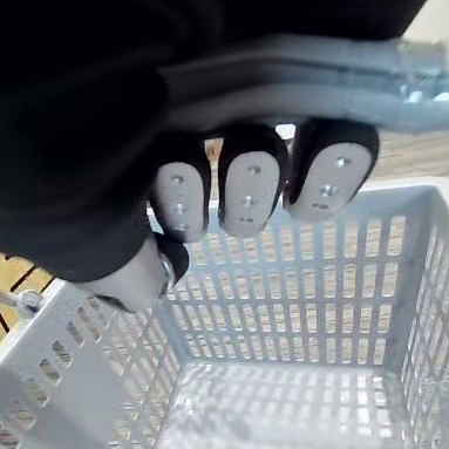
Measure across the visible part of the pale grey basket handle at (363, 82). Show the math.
True span ≈ 1.4 cm
Edges: (362, 43), (365, 123)
Span in pixels = √((365 − 362)² + (123 − 43)²) = 80 px
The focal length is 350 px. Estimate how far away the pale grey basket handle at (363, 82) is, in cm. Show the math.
Distance from the camera = focal length × true span / span in pixels = 350 × 1.4 / 80 = 6.1 cm
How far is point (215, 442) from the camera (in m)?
0.335
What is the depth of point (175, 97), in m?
0.069
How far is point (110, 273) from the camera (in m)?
0.085
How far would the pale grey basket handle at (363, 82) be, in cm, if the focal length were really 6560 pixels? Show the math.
Distance from the camera = focal length × true span / span in pixels = 6560 × 1.4 / 80 = 114.8 cm
